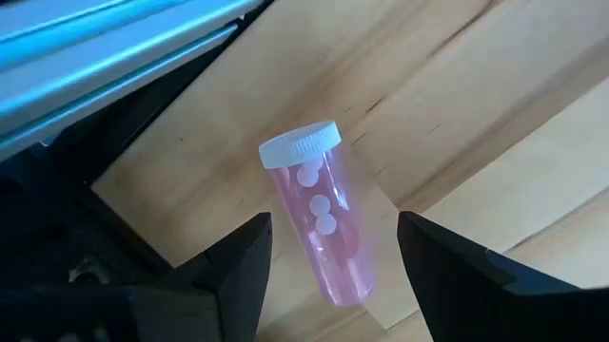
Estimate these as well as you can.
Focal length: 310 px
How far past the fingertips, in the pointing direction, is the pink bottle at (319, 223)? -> 9 mm
